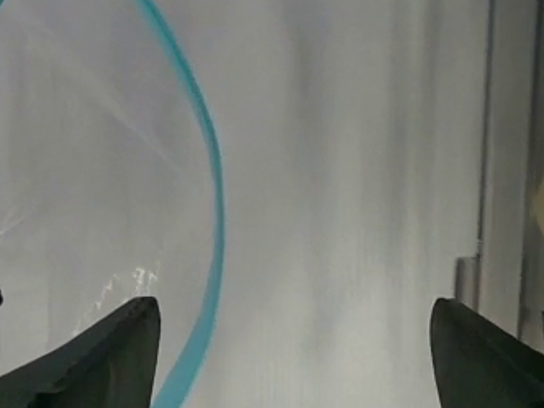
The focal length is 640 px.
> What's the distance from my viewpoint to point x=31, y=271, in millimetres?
Approximately 391mm.
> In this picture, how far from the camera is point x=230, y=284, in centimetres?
I'd say 34.3cm.
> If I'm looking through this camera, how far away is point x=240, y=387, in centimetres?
It's roughly 34.8cm from the lens.
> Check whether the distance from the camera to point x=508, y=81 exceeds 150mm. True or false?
true
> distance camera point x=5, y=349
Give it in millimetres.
It's 407mm away.
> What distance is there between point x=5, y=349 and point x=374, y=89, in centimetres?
Around 28.1cm.
